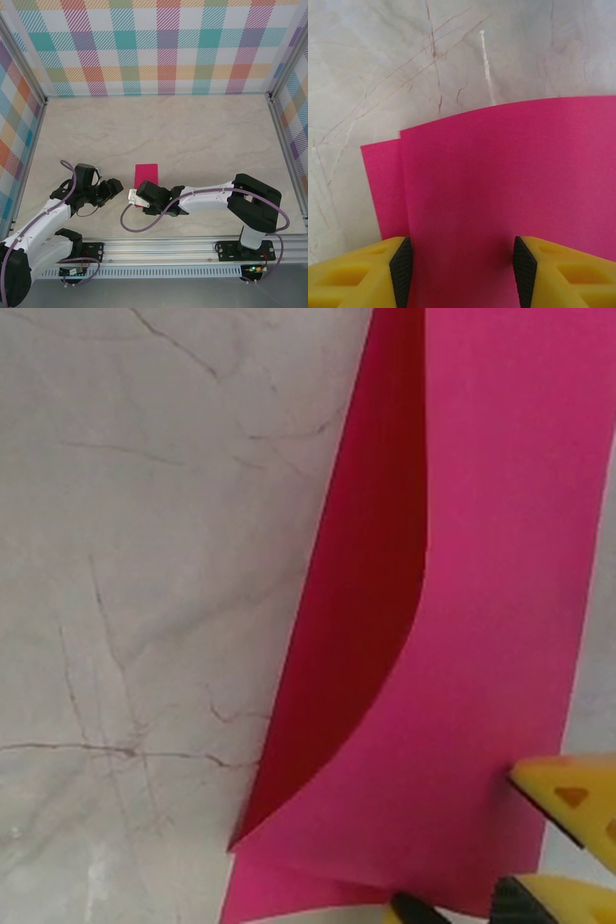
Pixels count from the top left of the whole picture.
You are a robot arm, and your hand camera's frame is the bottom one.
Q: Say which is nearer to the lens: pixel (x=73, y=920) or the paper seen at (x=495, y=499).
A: Pixel (x=73, y=920).
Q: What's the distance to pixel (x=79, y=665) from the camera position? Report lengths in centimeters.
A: About 14.1 centimeters.
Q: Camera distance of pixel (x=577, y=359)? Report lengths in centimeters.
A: About 21.8 centimeters.
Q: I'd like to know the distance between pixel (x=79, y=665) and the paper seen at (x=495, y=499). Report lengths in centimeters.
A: About 10.5 centimeters.
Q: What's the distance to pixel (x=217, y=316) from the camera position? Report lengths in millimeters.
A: About 144 millimeters.
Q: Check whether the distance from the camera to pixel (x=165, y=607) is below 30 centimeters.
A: Yes.
